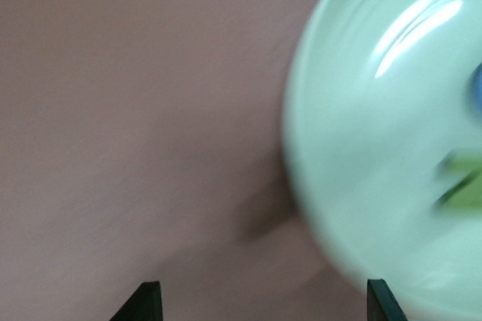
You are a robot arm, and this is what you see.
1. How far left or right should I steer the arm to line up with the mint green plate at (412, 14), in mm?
right 70 mm
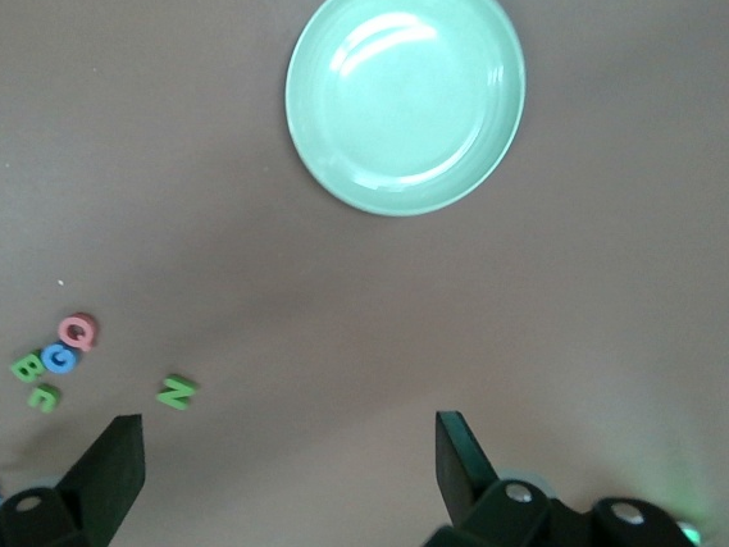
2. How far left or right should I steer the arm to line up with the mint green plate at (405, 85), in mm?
right 85 mm
